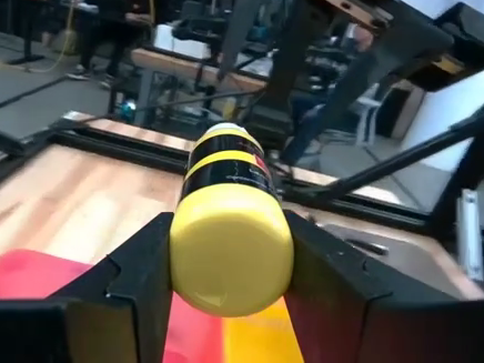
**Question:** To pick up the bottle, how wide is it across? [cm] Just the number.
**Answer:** 2.9

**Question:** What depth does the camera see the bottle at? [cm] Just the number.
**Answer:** 8.8

